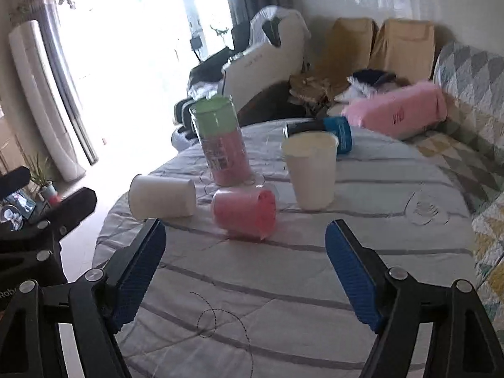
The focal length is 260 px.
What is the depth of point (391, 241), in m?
0.248
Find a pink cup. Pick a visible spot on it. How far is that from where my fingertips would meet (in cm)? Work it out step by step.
Where the fingertips would meet: at (246, 227), depth ≈ 12.9 cm
Pink cup: at (244, 212), depth ≈ 28.4 cm
Forward = object depth − fingertip depth = 28.4 − 12.9 = 15.5 cm
Right of the fingertips ≈ -0.1 cm
Down from the fingertips ≈ 2.6 cm
Distance = √(forward² + right² + down²) = √(15.5² + (-0.1)² + 2.6²) = 15.7 cm
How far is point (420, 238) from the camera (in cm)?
23.5
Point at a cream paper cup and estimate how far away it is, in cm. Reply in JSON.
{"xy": [311, 170], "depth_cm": 29.9}
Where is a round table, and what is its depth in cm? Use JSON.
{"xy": [290, 308], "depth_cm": 21.4}
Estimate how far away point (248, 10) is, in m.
2.464
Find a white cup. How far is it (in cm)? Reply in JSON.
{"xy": [162, 197], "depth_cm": 34.8}
